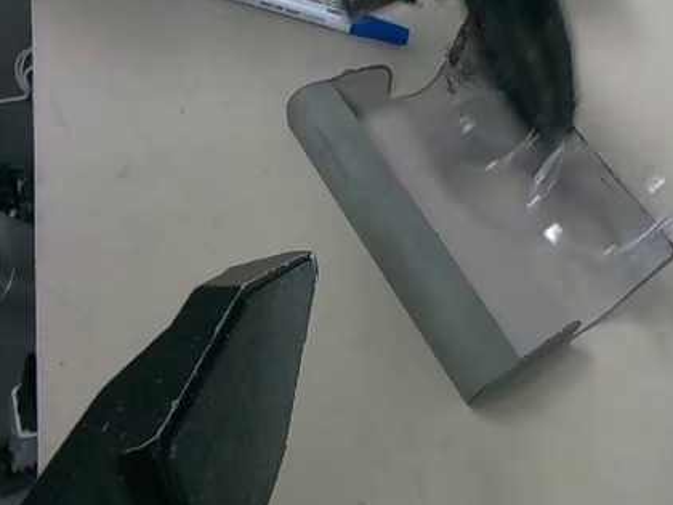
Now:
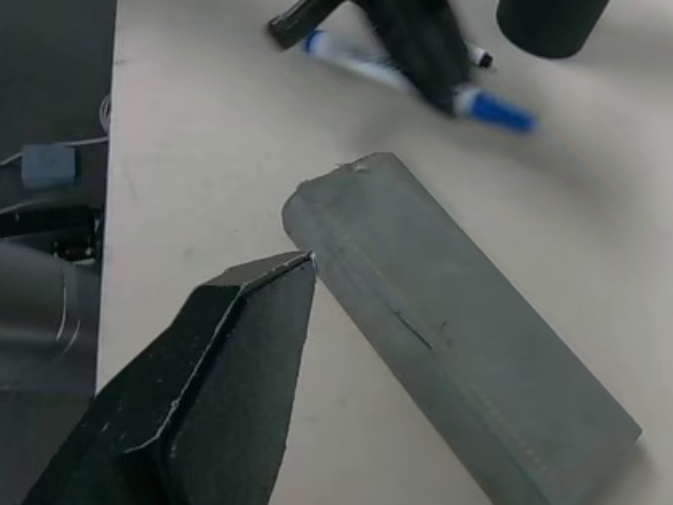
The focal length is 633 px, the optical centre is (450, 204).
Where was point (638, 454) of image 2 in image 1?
[560, 348]
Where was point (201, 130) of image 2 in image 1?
[135, 62]
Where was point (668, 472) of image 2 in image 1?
[587, 362]
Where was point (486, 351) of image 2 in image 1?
[419, 256]
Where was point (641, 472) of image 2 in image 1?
[563, 363]
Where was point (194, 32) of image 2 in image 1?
out of view
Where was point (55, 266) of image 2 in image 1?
out of view
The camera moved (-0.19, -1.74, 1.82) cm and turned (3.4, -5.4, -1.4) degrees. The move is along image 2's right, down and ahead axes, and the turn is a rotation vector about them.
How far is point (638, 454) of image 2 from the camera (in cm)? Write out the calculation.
Match in image 1: (560, 348)
Lens distortion: small
With the camera's turn undone = (560, 348) rotated by (-3.4, 5.4, 1.4) degrees = (621, 395)
Parallax in y = 395 − 454 = -59 px
Pixels from centre = 395 − 204 = 191 px
Depth = (focal length × move down − pixels from centre × move ahead) / parallax = (633 × (-1.74) − 191 × 1.82) / (-59) = (-1101.42 − 347.62) / (-59) = -1449.04 / (-59) = 24.6 cm
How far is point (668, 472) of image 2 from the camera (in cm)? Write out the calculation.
Match in image 1: (587, 362)
Lens distortion: small
With the camera's turn undone = (587, 362) rotated by (-3.4, 5.4, 1.4) degrees = (649, 411)
Parallax in y = 411 − 472 = -61 px
Pixels from centre = 411 − 204 = 207 px
Depth = (focal length × move down − pixels from centre × move ahead) / parallax = (633 × (-1.74) − 207 × 1.82) / (-61) = (-1101.42 − 376.74) / (-61) = -1478.16 / (-61) = 24.2 cm
